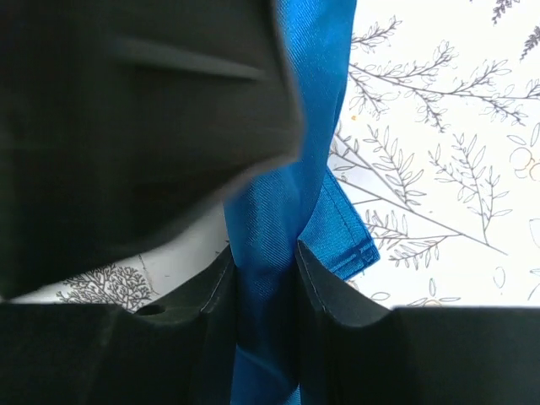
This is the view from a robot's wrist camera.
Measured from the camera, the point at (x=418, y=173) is 14 centimetres away.
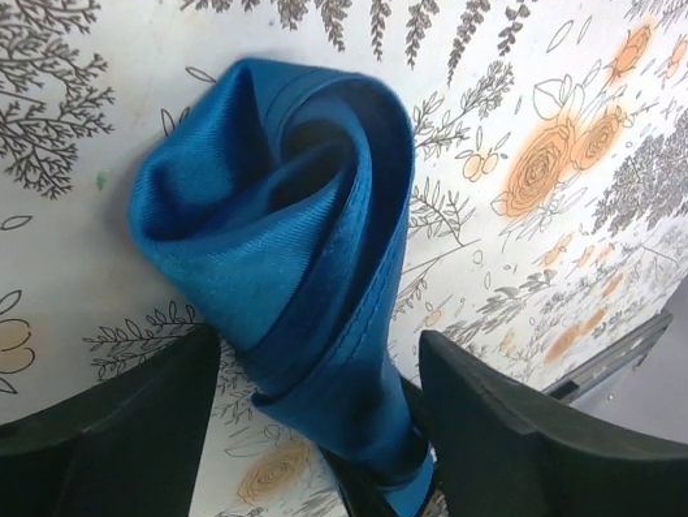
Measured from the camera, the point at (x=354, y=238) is 11 centimetres away.
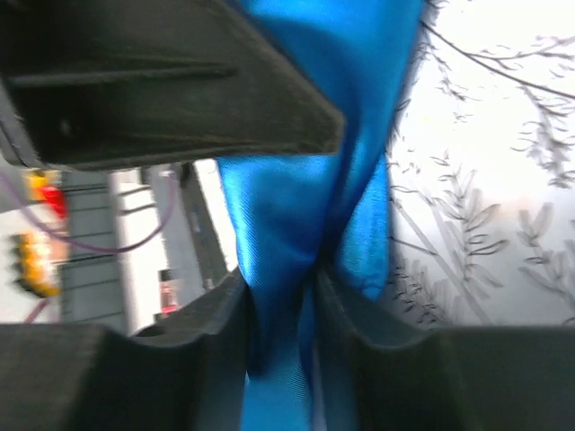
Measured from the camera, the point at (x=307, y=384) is 13 centimetres away.
